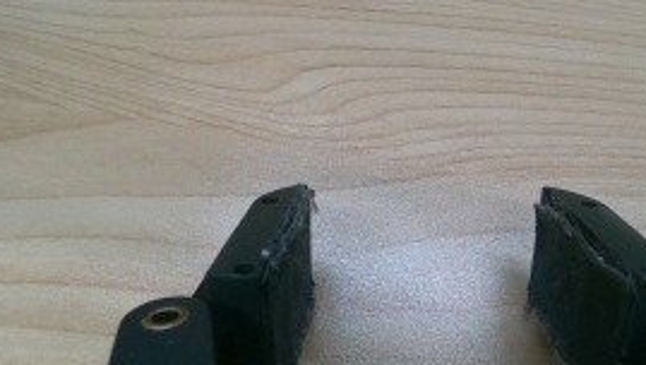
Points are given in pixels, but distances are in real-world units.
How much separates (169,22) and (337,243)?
8.5 cm

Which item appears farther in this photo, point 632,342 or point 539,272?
point 539,272

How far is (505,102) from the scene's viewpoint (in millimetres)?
130

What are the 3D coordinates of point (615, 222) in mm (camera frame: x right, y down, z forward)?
(44, 6, 74)

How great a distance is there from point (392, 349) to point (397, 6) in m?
0.099

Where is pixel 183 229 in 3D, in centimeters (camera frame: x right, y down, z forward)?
(-3.0, 1.0, 11.8)

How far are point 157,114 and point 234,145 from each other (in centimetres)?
2.3

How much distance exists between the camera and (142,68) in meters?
0.146

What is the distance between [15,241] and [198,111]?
50 mm

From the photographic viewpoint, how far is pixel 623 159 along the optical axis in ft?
0.386

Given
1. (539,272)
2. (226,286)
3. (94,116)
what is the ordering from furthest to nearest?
1. (94,116)
2. (539,272)
3. (226,286)

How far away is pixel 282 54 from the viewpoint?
14.5 cm

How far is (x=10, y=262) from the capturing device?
0.117 meters

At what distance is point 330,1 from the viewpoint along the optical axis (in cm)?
15.5

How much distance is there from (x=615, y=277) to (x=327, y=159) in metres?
0.074

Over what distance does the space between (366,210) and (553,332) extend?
0.047 metres

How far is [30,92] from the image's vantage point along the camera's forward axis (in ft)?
0.474

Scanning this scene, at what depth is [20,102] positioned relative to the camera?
0.143 meters

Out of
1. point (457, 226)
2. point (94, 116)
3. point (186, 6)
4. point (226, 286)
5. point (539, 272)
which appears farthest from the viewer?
point (186, 6)

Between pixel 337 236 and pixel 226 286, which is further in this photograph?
pixel 337 236

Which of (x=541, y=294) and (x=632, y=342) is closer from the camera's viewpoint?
(x=632, y=342)

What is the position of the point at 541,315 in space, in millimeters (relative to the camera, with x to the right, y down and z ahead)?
(42, 26, 96)

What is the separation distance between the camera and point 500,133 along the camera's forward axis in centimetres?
12.5
